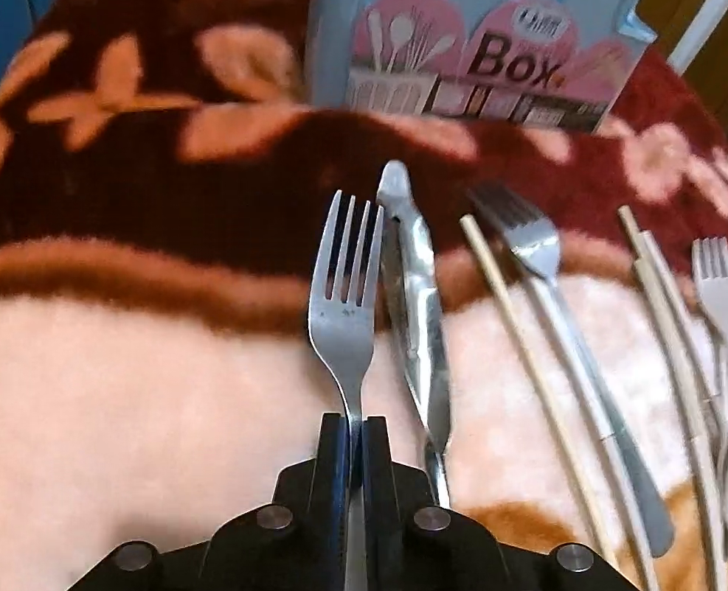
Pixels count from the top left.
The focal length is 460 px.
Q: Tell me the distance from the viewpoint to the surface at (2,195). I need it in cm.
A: 15.1 centimetres
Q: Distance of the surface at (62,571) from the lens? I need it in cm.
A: 9.7 centimetres
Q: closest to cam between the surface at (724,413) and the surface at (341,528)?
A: the surface at (341,528)
